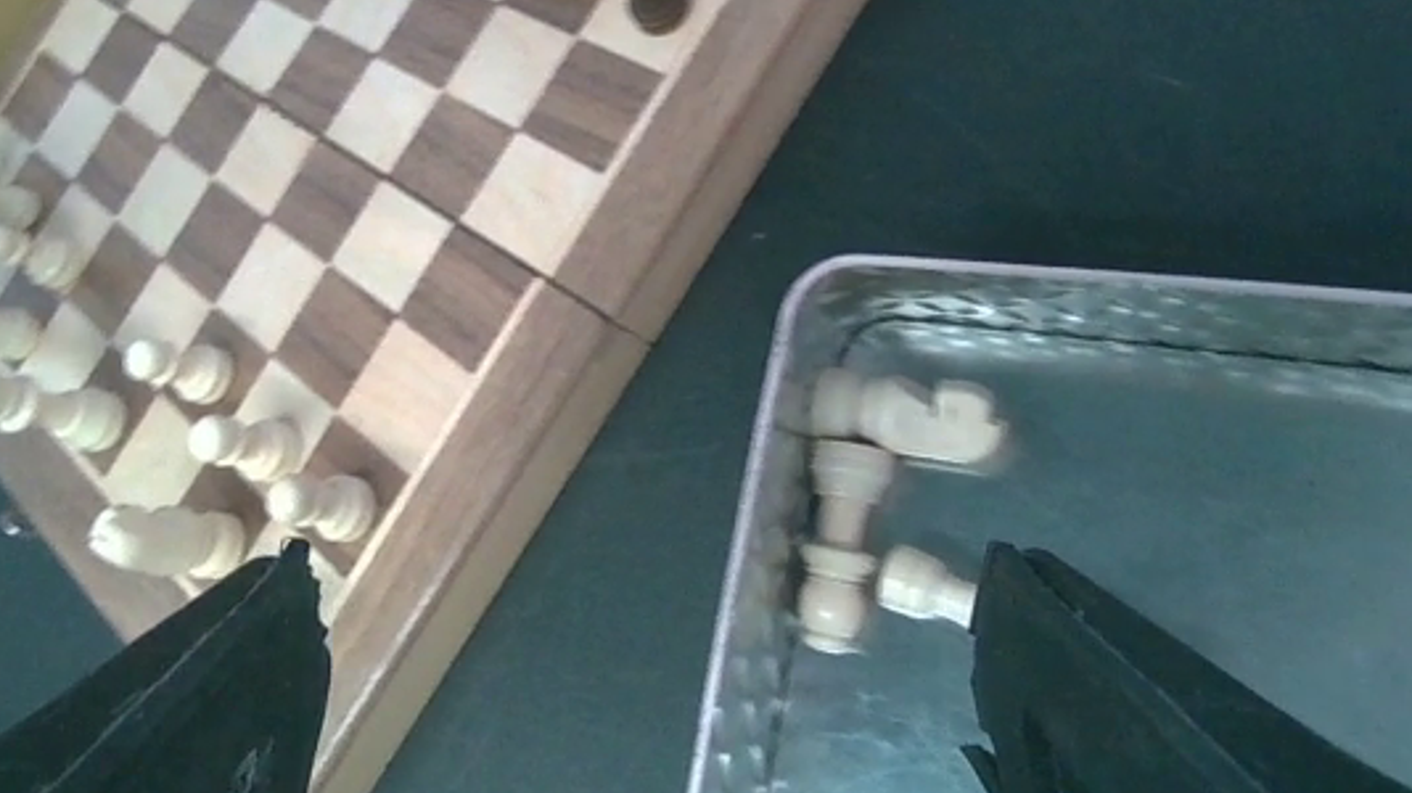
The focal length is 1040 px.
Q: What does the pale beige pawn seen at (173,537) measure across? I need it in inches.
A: 0.6 inches
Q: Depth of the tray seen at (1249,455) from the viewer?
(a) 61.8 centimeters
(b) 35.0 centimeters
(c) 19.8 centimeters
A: c
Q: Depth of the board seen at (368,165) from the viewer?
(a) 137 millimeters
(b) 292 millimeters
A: b
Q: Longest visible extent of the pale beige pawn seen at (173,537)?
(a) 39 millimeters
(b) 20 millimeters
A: a
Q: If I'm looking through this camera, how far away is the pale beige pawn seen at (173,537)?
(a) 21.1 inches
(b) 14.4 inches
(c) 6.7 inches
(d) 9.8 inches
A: d
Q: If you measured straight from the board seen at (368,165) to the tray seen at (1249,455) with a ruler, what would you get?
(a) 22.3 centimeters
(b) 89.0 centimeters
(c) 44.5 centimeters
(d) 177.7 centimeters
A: a
